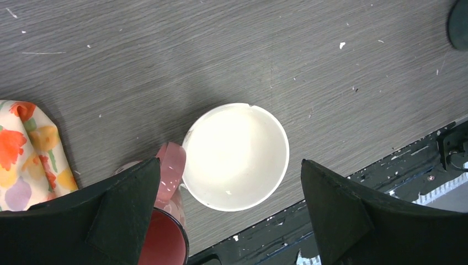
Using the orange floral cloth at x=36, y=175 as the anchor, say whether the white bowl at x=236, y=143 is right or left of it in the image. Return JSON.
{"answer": "right"}

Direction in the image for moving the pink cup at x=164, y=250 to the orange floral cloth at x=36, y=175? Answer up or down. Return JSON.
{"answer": "up"}

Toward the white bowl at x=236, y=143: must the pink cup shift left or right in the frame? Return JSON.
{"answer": "right"}

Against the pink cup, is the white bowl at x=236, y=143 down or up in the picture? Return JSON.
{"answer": "up"}

